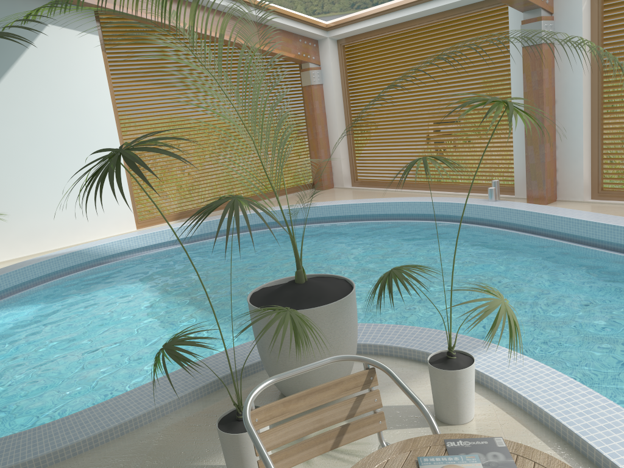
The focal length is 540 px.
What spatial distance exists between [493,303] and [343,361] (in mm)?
819

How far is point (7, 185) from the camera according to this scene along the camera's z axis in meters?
8.16

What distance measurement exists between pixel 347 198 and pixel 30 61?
5.68 meters

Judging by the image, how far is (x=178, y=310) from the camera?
594 cm

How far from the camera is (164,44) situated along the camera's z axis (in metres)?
2.33

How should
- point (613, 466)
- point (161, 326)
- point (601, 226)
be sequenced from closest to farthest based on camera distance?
point (613, 466) → point (161, 326) → point (601, 226)

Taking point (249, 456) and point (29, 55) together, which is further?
point (29, 55)

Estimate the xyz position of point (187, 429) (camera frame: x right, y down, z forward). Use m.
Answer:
(-0.72, 1.13, 3.12)

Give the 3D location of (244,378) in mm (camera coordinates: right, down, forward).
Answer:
(-454, 976, 3645)

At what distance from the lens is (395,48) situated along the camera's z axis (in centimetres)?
1014

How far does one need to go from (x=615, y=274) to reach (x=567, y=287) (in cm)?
62

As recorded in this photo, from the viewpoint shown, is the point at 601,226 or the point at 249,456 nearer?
the point at 249,456

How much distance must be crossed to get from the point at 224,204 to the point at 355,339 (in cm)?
780

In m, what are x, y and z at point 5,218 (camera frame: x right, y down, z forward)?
(-4.65, -0.24, 8.19)

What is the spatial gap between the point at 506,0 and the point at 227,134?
1090 cm

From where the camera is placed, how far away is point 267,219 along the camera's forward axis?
373 inches

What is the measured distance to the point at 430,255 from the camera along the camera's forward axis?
22.5 ft

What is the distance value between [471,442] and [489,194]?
270 inches

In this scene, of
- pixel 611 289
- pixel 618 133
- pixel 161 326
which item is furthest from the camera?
pixel 618 133

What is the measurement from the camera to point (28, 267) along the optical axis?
749 centimetres

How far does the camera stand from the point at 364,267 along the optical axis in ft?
21.9

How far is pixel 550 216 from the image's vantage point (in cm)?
680

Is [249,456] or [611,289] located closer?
[249,456]
